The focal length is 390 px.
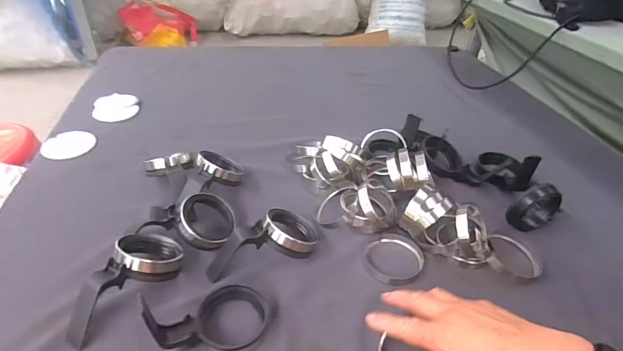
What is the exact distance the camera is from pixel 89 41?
74.87 inches

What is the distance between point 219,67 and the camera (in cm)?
93.5

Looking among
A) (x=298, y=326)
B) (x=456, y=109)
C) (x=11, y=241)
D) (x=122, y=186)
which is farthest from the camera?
(x=456, y=109)

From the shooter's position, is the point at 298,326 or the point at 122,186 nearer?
the point at 298,326

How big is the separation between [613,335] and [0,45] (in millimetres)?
2311

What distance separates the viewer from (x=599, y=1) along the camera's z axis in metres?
0.71

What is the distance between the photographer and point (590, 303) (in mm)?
448

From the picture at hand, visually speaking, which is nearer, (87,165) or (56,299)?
(56,299)

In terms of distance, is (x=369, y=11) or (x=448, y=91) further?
(x=369, y=11)

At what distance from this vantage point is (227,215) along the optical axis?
1.630 feet

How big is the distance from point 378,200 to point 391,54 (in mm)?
540

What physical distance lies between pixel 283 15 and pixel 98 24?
3.376 ft

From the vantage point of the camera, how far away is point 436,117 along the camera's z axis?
815 mm

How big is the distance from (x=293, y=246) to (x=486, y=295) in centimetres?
23.8

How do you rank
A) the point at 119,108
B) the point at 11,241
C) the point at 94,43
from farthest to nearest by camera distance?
the point at 94,43, the point at 119,108, the point at 11,241

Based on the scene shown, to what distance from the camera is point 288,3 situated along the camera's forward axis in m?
2.34

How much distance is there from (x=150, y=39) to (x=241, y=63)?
4.776 feet

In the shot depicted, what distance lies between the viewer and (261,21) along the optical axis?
2.37 meters

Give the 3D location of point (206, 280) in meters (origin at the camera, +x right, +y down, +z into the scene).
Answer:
(-0.120, 0.120, 0.449)

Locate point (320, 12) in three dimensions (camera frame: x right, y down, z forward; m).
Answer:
(0.052, -1.000, 2.401)

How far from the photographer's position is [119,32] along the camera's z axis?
7.365 feet

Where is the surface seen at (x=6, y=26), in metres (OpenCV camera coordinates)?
(-1.337, -0.652, 1.720)

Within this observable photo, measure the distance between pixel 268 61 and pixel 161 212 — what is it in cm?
63.0
